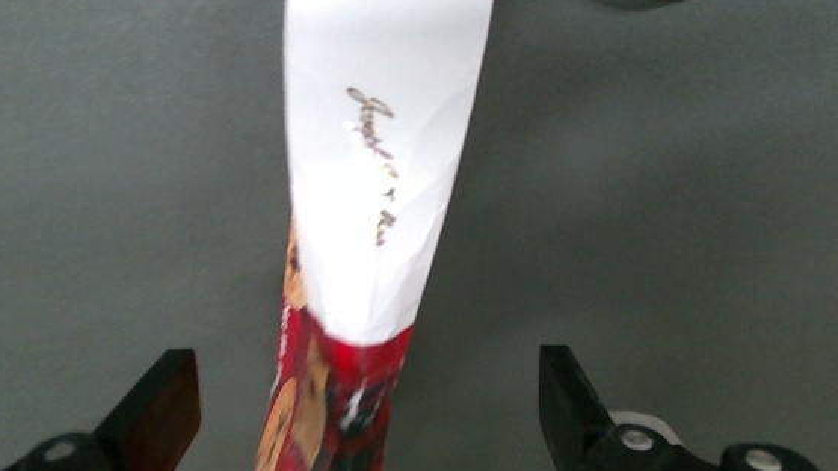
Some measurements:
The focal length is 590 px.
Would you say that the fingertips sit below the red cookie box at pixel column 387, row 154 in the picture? Yes
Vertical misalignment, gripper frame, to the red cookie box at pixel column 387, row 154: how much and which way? Up: 6.1 cm
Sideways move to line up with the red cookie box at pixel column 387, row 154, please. Right: 0.8 cm
